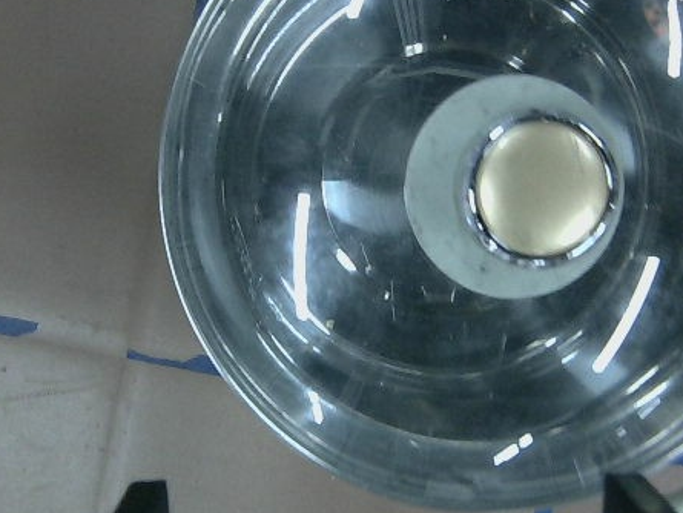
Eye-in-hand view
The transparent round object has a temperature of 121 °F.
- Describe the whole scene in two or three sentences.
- A large, round, transparent object, which looks like a lid, fills much of the view and has a shiny round knob near its middle. It rests on a brownish surface marked with strips of blue. Bright streaks of light reflect off its curved surface, and dark tips show at the bottom edge of the photo.
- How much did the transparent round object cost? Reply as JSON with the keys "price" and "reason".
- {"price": null, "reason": "The photo doesn't show what it cost, so I can't tell."}
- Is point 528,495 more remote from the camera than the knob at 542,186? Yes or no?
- yes
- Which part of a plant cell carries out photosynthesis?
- The chloroplast carries out photosynthesis.
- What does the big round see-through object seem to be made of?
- It seems to be made of clear glass or clear plastic.
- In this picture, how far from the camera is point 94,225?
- Maybe 0.386 meters.
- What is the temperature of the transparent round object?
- Its temperature is 121 °F.
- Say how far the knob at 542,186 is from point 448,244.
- Around 0.034 meters.
